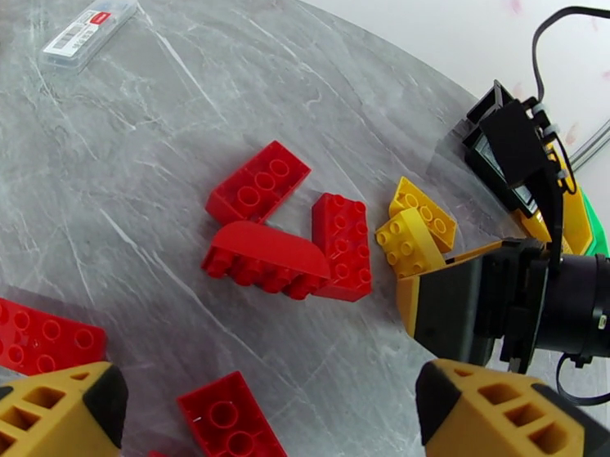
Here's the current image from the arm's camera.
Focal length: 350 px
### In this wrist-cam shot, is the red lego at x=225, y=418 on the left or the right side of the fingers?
left

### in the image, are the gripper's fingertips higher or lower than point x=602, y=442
higher

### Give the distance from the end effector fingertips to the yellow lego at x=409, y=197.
~20.1 cm

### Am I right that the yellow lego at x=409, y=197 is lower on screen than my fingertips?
no

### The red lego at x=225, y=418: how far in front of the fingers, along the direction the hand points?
~1.8 cm

